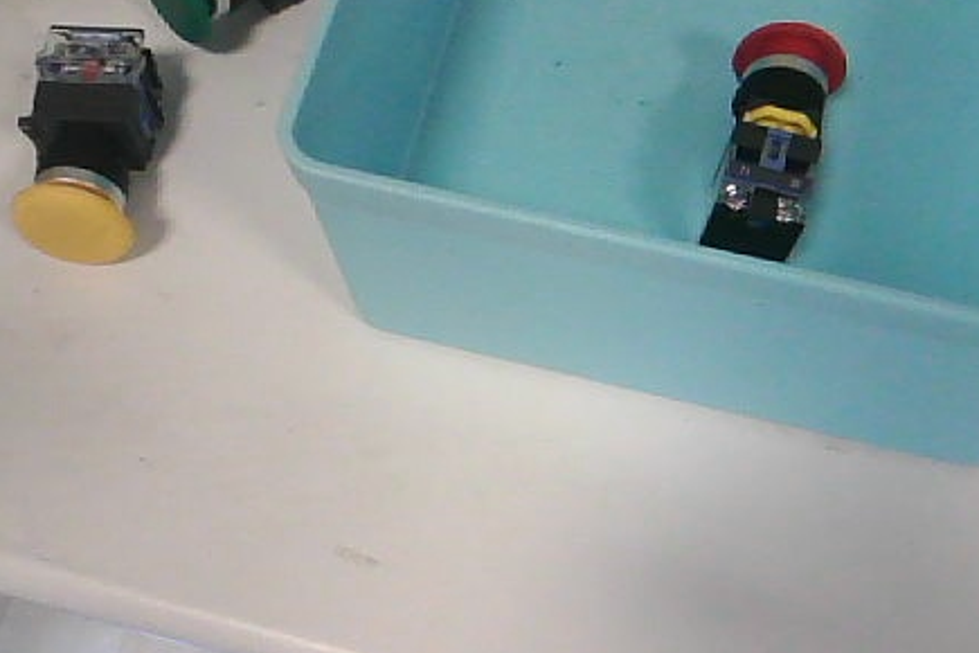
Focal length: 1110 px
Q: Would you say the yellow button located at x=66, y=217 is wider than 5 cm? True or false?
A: false
